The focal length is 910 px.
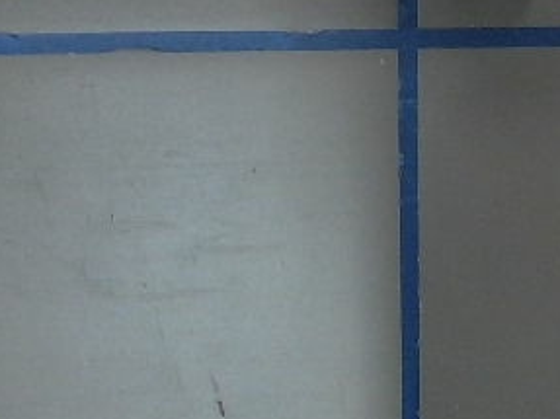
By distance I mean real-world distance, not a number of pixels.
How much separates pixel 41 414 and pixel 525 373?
25.9cm

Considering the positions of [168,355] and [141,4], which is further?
[168,355]

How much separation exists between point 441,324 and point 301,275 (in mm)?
79

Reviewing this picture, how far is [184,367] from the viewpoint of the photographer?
0.49 meters

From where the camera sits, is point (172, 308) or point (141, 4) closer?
point (141, 4)

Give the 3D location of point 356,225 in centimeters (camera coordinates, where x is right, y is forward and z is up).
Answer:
(3.9, 46.8, -0.8)

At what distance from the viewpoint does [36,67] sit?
0.47 m

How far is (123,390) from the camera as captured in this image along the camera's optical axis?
0.50m

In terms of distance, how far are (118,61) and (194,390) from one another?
175 mm

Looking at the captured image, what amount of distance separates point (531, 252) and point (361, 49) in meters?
0.14

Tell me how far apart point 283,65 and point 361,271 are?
0.368ft

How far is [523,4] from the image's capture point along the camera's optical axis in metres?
0.44

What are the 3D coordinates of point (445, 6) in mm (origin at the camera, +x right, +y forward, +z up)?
(81, 442, 99)

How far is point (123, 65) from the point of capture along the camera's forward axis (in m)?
0.46

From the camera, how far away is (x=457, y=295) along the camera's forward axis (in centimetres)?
47.2

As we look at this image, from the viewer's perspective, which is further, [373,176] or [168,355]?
[168,355]

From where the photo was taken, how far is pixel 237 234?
0.47 m

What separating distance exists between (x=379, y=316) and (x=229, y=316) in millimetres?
79

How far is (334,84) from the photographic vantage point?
0.45 meters

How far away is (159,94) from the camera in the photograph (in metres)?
0.46

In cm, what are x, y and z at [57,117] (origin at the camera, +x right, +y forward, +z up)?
(-10.8, 47.0, 4.5)
